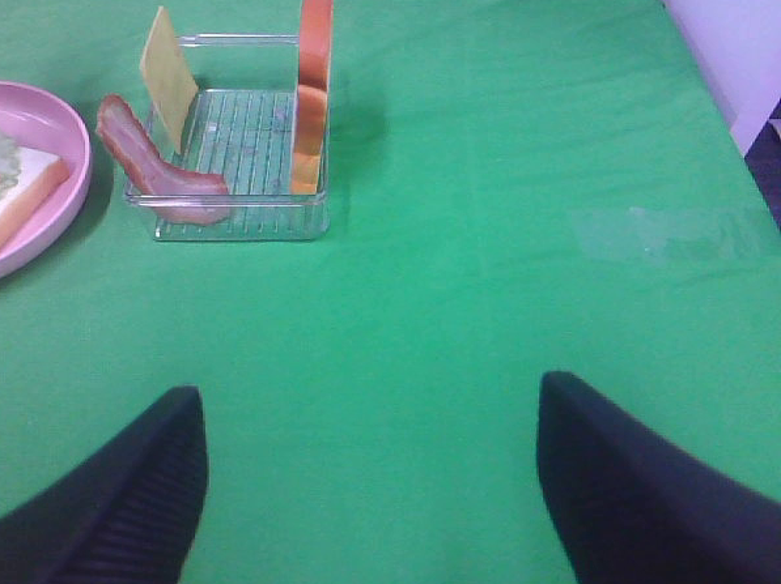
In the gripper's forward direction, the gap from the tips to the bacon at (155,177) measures 339 millimeters.
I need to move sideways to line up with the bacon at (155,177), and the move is 134 millimeters to the left.
